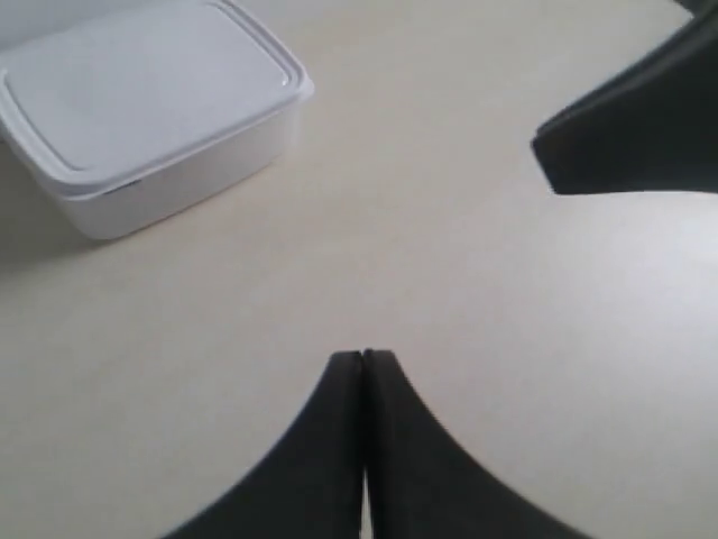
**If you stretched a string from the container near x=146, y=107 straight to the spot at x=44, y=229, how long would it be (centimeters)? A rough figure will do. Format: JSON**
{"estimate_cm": 10}

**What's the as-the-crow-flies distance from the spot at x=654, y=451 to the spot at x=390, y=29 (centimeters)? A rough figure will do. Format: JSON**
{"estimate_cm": 41}

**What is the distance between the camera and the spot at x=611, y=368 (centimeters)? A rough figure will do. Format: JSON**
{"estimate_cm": 36}

